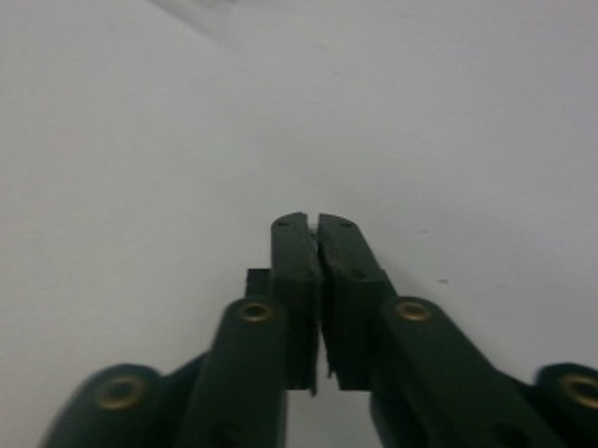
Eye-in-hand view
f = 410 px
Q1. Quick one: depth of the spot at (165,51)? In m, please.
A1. 0.182 metres, roughly.

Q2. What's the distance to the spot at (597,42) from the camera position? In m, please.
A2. Roughly 0.185 metres.

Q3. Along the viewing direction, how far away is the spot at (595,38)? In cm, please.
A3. 18.6 centimetres or so.

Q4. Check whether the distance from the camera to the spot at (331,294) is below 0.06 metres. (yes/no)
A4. No

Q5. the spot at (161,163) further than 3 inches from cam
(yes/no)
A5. Yes

